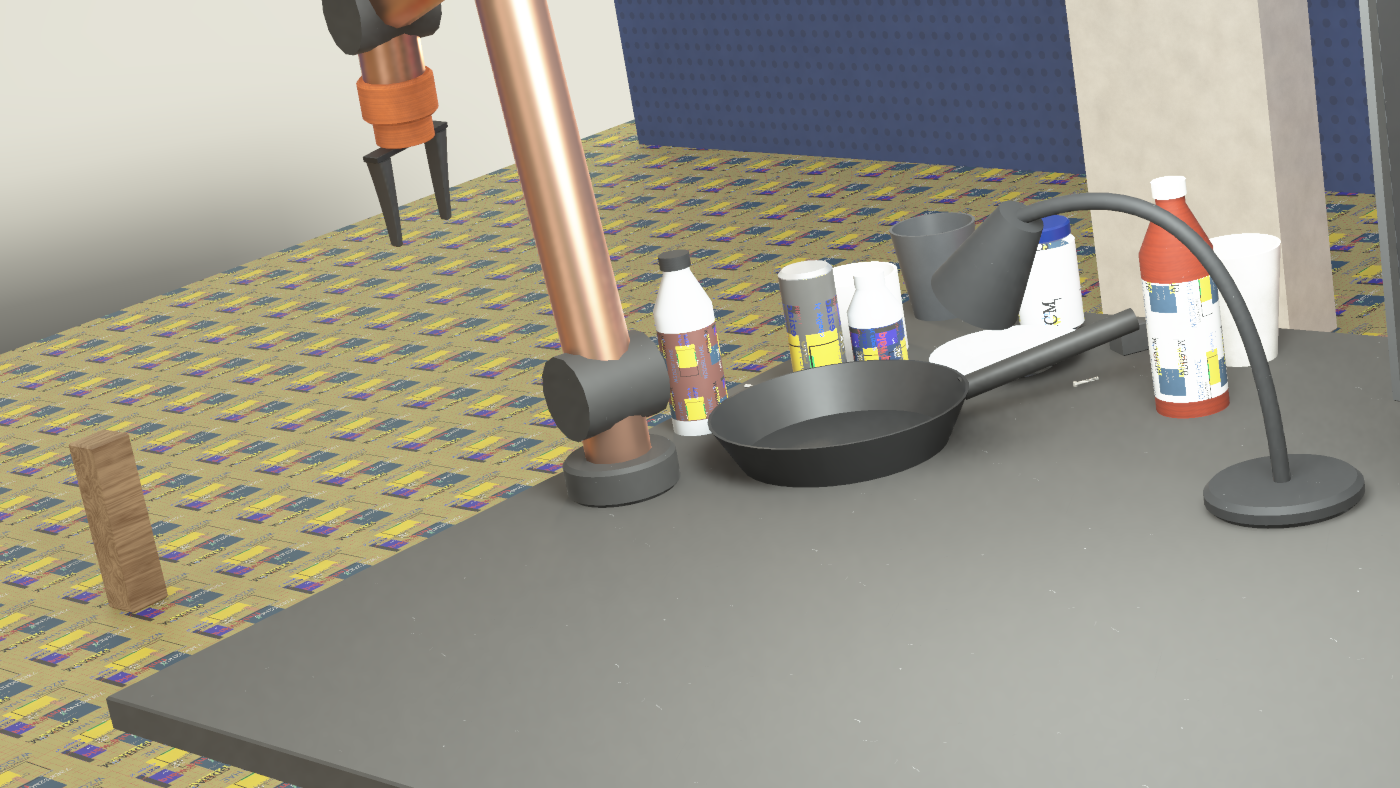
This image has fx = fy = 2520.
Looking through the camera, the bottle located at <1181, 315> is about 220 centimeters away.
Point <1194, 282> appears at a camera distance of 219 centimeters.
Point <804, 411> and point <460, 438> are 306 centimeters apart.
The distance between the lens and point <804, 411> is 239 centimeters.
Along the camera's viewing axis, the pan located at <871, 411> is 238 centimeters out.
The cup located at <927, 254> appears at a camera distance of 261 centimeters.
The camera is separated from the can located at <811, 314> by 240 centimeters.
